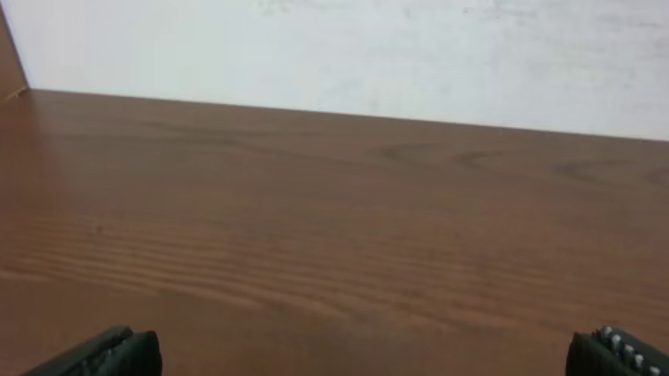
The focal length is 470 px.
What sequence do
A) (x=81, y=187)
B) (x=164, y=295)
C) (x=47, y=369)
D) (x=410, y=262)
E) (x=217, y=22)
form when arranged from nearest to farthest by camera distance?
(x=47, y=369), (x=164, y=295), (x=410, y=262), (x=81, y=187), (x=217, y=22)

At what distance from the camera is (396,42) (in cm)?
57.1

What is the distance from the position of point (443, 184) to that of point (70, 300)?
1.109 feet

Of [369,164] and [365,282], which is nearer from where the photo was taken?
[365,282]

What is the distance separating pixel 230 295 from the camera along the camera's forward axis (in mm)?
346

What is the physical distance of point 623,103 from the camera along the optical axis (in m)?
0.56

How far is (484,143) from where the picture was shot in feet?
1.83

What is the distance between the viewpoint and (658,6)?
49.6 centimetres

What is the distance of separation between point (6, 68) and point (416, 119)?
56.0 centimetres

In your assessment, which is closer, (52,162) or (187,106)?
(52,162)

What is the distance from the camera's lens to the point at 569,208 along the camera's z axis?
0.44 meters

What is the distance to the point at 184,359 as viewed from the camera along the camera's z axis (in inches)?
11.75

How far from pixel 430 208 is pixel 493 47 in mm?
242

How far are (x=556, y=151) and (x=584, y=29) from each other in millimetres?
143

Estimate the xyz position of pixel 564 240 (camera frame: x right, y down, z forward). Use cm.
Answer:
(20.0, 4.6, 39.7)

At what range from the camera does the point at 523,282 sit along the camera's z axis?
353 mm

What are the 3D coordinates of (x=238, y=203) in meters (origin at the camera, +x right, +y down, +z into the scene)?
(-0.090, 0.014, 0.450)

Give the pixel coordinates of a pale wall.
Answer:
(407, 15)
